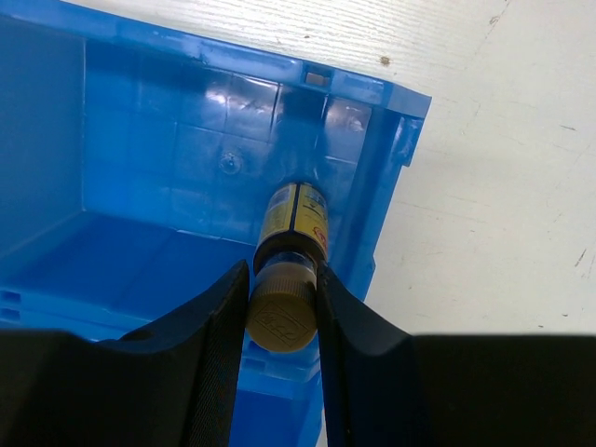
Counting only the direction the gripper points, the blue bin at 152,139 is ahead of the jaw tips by 5 inches.
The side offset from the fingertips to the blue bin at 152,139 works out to 4 inches left.
